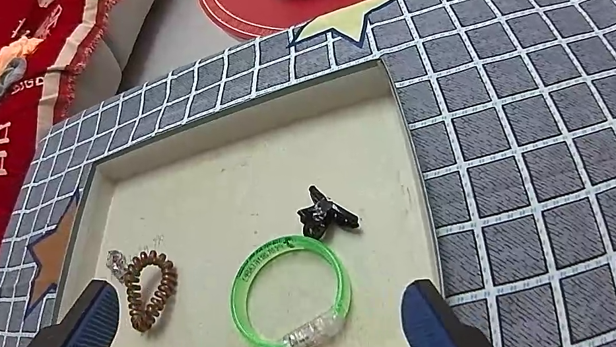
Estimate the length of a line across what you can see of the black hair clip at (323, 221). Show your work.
Actual span: about 2.5 cm
Edges: (313, 237), (336, 204)
Apparent span = sqrt((336 - 313)^2 + (237 - 204)^2) = 40 px
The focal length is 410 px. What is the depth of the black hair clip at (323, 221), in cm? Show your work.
Distance = focal length * actual span / apparent span = 410 * 2.5 / 40 = 25.6 cm
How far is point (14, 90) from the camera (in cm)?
112.4
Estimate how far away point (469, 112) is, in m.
0.254
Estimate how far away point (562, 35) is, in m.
0.241
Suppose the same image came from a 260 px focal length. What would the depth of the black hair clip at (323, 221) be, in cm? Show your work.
Distance = focal length * actual span / apparent span = 260 * 2.5 / 40 = 16.2 cm
